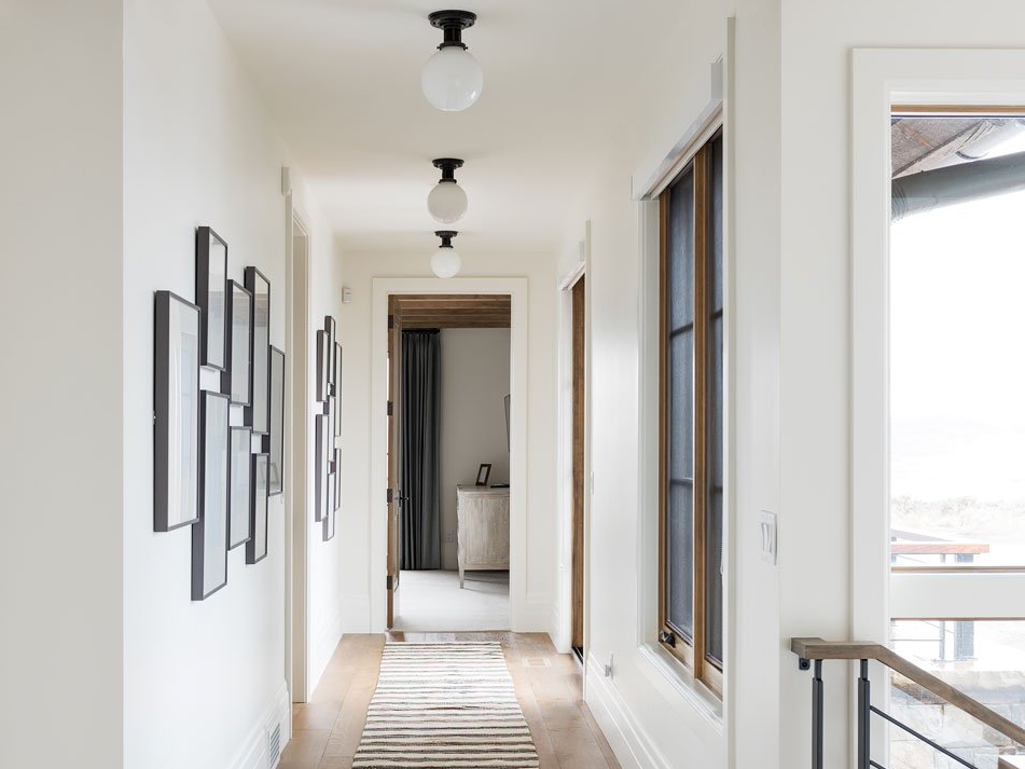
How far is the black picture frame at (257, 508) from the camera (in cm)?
428.1
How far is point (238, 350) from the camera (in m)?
3.865
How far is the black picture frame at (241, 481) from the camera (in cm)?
389.3
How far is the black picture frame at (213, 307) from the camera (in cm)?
342.4
